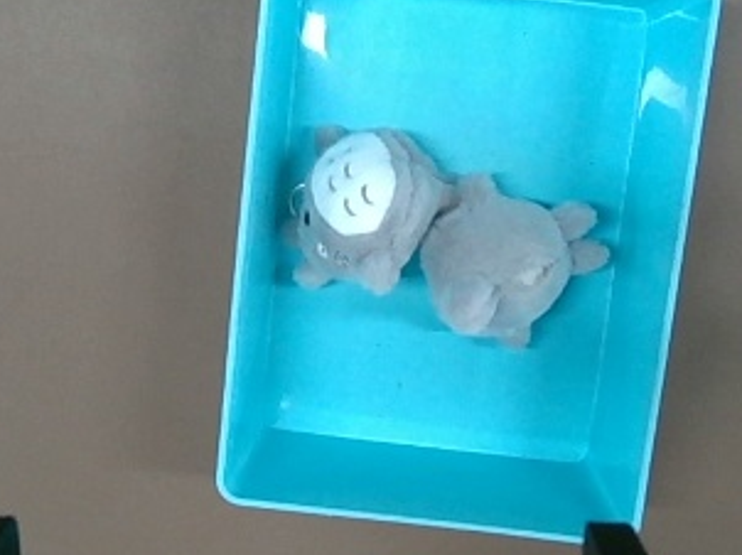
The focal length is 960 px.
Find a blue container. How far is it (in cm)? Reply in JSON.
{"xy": [244, 352], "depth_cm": 56.0}
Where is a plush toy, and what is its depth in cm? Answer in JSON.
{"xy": [431, 246], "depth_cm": 56.9}
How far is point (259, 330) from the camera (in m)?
0.59
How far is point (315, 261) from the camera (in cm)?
59.0
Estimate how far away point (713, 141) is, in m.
0.61
